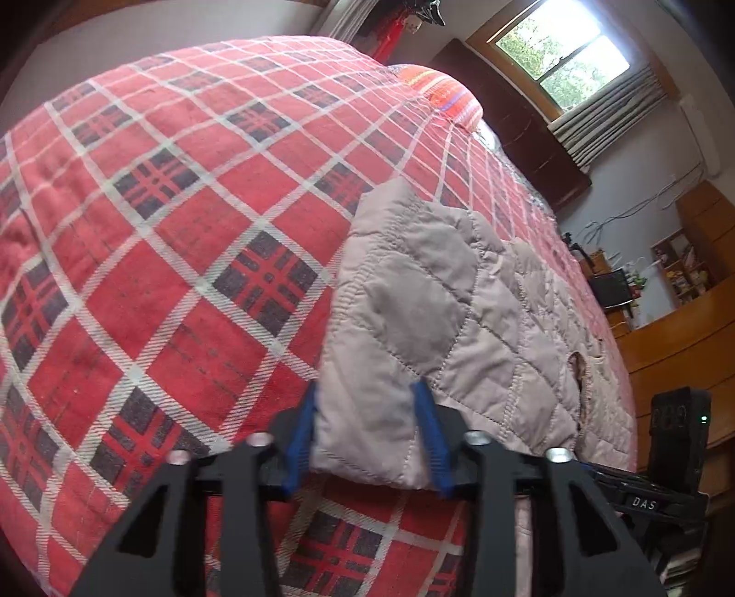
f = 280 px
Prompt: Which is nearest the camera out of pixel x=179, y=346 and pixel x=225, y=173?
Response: pixel x=179, y=346

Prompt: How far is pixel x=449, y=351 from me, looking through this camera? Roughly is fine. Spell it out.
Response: one hundred thirty-eight millimetres

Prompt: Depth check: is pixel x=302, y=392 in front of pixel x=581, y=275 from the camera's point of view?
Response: yes

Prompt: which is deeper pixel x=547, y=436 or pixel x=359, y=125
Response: pixel x=359, y=125

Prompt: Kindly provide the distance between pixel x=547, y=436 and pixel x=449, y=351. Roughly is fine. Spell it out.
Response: one hundred twenty-three millimetres

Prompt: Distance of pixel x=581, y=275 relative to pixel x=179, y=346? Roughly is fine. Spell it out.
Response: seven hundred sixty-nine millimetres

